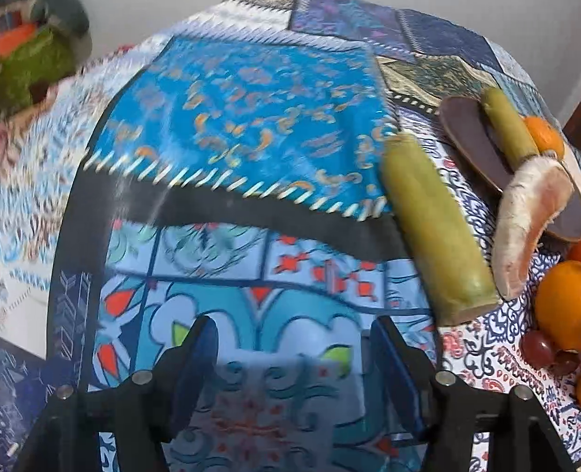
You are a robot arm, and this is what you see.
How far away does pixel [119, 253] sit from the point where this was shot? Depth: 14.3 cm.
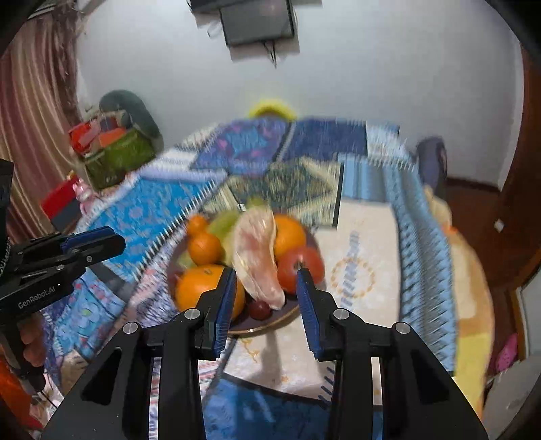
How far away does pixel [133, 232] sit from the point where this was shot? Depth: 33.4 cm.
